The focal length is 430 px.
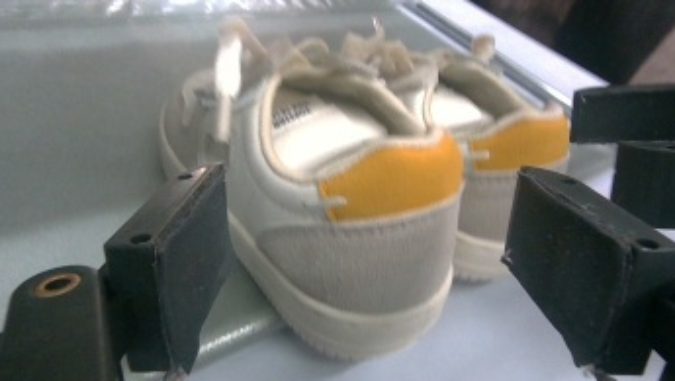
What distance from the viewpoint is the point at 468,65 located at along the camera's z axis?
0.18 metres

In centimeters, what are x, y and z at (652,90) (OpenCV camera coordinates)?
(12.7, -4.0, 17.1)

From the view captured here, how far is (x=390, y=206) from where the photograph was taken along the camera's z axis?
0.390 feet

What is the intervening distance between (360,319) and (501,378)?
2.66 inches

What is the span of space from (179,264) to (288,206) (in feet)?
0.17

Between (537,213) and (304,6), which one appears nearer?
(537,213)

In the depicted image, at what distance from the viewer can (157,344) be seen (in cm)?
7.1

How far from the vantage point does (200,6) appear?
0.32 meters

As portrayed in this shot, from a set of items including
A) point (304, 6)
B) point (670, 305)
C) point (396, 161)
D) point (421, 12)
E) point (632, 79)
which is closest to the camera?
point (670, 305)

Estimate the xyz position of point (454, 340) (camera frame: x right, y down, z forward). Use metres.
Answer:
(0.045, 0.058, 0.166)

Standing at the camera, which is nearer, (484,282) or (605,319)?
(605,319)

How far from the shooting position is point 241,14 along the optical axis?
0.32 metres

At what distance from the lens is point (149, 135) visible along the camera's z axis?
0.20 m

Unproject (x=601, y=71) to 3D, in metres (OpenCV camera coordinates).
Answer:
(0.722, -0.327, 1.158)

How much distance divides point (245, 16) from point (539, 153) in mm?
251

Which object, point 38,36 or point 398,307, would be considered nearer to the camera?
point 398,307

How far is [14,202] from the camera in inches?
6.35

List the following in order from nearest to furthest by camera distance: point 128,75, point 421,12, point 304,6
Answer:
point 128,75
point 304,6
point 421,12

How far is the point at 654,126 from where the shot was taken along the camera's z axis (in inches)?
6.90

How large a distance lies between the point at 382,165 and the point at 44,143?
0.523 ft

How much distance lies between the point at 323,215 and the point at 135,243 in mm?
59

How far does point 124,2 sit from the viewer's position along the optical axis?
29.2 cm

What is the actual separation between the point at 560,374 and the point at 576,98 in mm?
112
